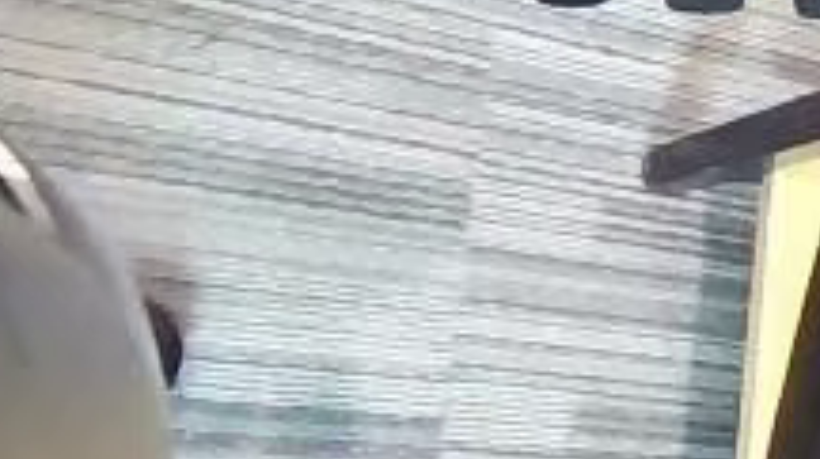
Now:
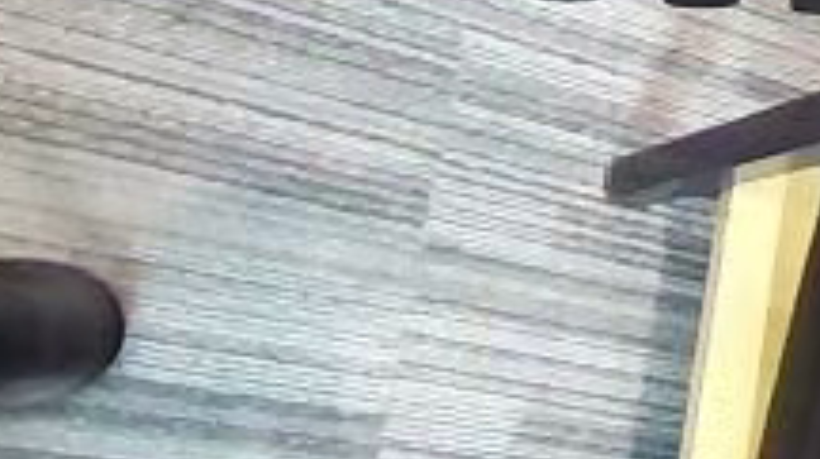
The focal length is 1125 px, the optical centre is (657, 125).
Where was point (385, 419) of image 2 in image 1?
[442, 421]
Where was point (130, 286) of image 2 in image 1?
[185, 308]
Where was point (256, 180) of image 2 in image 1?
[299, 194]
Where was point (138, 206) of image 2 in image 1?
[186, 228]
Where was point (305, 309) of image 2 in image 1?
[357, 318]
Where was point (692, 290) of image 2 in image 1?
[738, 273]
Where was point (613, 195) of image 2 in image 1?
[652, 184]
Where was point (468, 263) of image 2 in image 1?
[514, 262]
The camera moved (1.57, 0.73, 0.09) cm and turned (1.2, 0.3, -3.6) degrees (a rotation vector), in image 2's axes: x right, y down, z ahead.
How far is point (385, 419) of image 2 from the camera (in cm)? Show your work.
In image 1: (442, 421)
Lens distortion: small
Corrected for the turn = (442, 421) rotated by (-1.2, -0.3, 3.6) degrees = (416, 432)
Disparity in x = 416 − 385 = 31 px
Pixels from centre = 416 − 657 = -241 px
Depth = (focal length × move right − pixels from centre × move ahead) / disparity = (1125 × 1.57 − (-241) × 0.09) / 31 = (1766.25 − (-21.69)) / 31 = 1787.94 / 31 = 57.7 cm
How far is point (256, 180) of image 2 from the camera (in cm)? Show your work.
In image 1: (299, 194)
Lens distortion: small
Corrected for the turn = (299, 194) rotated by (-1.2, -0.3, 3.6) degrees = (288, 195)
Disparity in x = 288 − 256 = 32 px
Pixels from centre = 288 − 657 = -369 px
Depth = (focal length × move right − pixels from centre × move ahead) / disparity = (1125 × 1.57 − (-369) × 0.09) / 32 = (1766.25 − (-33.21)) / 32 = 1799.46 / 32 = 56.2 cm
